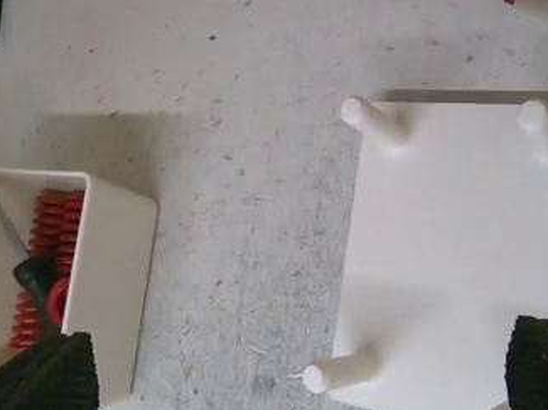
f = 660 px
Prompt: What's the depth of the white peg plate at (464, 237) in this frame in m?
Response: ~0.328 m

Prompt: From the viewpoint of this shot, is the surface at (292, 302) under 0.6 m away?
Response: yes

Prompt: Camera distance of the surface at (346, 301) in m?
Response: ~0.354 m

Prompt: The surface at (334, 402) and the surface at (262, 4): which of them is farther from the lens?
Response: the surface at (262, 4)

